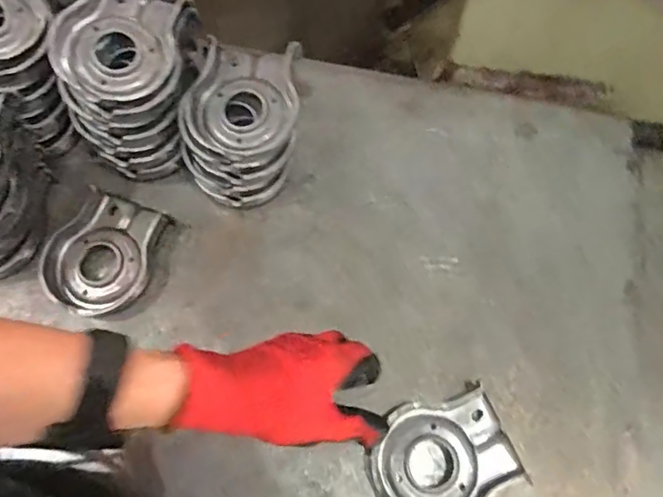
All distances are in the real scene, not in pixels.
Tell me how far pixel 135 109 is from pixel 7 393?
0.291 m

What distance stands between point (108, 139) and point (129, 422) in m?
0.308

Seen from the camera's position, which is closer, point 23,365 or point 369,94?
point 23,365

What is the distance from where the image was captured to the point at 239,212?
1.790ft

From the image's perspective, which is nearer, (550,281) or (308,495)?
(308,495)

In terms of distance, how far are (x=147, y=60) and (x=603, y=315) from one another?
50.3cm

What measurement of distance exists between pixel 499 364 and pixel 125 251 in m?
0.385

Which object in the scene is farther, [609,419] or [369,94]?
[369,94]

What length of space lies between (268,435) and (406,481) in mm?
175

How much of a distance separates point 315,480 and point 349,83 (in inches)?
16.97

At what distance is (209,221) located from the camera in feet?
1.779

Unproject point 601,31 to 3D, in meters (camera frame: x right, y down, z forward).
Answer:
(0.298, -0.241, 0.568)

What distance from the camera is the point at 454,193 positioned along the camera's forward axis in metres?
0.550

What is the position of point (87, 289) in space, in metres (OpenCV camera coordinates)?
(-0.239, 0.040, 0.503)

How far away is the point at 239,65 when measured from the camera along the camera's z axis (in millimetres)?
515

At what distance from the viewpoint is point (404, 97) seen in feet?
1.995

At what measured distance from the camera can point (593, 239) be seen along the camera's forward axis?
53.5cm

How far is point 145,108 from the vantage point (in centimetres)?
47.3

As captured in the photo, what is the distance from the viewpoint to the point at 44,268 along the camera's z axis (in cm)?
51.0

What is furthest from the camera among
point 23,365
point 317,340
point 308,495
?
point 308,495

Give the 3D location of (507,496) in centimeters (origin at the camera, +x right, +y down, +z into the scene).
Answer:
(15.4, 21.7, 44.9)

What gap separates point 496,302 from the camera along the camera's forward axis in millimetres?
516

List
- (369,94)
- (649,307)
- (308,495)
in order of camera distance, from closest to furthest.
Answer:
(308,495)
(649,307)
(369,94)
